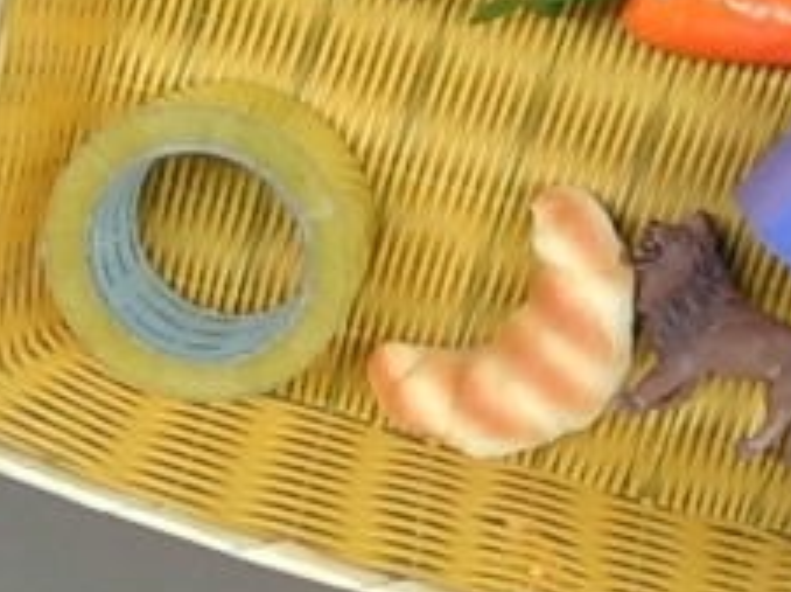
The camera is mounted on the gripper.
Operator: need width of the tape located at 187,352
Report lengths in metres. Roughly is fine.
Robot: 0.12 metres
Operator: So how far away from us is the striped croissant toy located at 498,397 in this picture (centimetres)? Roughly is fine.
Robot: 51 centimetres
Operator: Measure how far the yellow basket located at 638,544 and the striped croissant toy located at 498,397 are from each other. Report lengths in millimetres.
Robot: 87 millimetres
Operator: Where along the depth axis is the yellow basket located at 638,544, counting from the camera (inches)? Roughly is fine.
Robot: 21 inches
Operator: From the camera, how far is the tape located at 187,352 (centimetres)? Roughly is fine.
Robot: 50 centimetres
